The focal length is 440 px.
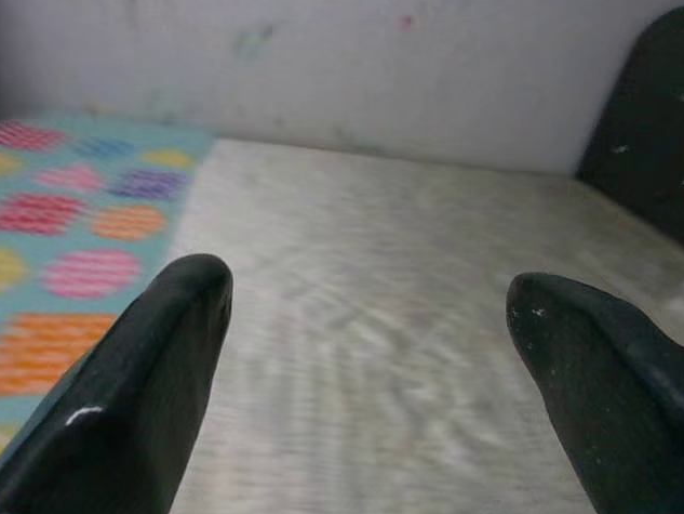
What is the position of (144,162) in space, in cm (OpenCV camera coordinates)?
(-44.7, -21.3, 100.0)

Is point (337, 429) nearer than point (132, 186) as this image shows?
Yes

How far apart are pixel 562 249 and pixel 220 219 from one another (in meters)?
0.744

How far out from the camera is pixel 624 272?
3.094 ft

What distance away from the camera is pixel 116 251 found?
0.707 meters

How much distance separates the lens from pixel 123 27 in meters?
1.106

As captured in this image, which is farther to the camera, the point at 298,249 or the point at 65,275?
the point at 298,249

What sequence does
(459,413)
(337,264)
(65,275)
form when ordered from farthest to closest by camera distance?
1. (337,264)
2. (65,275)
3. (459,413)

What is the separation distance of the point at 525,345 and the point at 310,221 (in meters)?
0.816

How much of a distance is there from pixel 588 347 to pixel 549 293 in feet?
0.048

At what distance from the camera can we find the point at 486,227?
1021 mm

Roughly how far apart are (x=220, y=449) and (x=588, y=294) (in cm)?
44.2

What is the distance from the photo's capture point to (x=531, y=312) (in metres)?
0.092

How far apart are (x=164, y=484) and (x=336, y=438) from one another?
1.420ft

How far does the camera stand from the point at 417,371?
0.580 metres

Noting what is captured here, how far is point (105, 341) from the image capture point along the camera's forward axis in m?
0.068

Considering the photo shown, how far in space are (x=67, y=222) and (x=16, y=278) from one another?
16.2 cm

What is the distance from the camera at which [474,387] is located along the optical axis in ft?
1.872

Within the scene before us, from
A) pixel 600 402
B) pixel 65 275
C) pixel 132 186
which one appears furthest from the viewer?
pixel 132 186

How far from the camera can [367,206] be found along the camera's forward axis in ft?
3.317

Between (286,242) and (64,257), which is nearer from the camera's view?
(64,257)

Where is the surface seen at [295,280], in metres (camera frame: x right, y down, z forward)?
(-0.074, 0.039, 0.712)

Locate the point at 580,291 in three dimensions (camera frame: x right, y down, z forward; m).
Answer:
(0.044, 0.006, 0.080)
